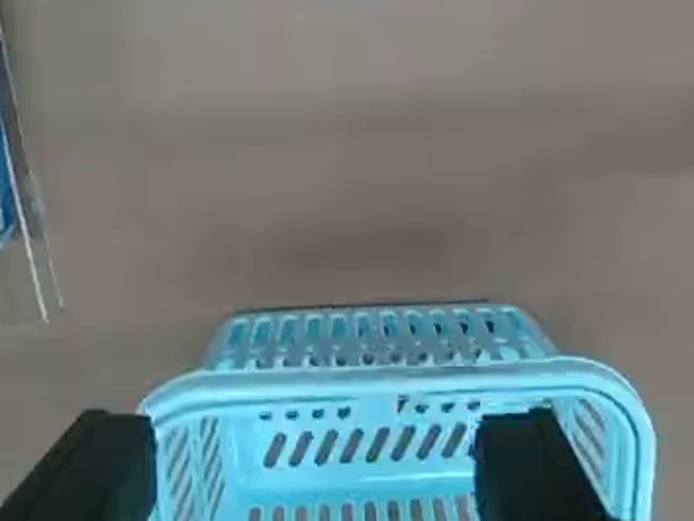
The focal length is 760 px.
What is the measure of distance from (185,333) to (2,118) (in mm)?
216

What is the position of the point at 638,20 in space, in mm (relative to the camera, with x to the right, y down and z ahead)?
(217, -179, 544)

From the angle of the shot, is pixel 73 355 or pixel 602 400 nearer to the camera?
pixel 602 400

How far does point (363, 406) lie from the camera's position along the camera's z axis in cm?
65.2

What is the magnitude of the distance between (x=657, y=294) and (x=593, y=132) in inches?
5.98

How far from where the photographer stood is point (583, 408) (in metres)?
0.513

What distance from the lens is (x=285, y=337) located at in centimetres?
56.1

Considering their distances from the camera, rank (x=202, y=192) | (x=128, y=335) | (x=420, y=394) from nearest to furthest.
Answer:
(x=420, y=394) < (x=202, y=192) < (x=128, y=335)

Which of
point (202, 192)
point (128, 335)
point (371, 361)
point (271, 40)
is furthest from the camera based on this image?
point (128, 335)

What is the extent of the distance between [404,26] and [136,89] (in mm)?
204

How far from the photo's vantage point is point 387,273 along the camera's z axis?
61.3 centimetres

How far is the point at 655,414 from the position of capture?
663 mm

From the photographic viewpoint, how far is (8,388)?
0.643 metres

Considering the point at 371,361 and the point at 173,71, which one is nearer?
the point at 371,361

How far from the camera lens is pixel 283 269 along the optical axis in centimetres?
61.0

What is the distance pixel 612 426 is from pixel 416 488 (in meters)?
0.240

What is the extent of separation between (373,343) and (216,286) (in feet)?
0.490

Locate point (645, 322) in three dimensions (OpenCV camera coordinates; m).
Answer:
(0.249, 0.051, 0.632)

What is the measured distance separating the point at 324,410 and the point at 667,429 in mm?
300

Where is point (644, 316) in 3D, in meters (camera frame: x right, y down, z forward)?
(0.247, 0.046, 0.630)

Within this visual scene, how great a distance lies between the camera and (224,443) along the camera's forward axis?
637 mm

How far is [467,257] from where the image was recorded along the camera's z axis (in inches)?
23.99

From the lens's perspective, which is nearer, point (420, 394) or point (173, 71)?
point (420, 394)
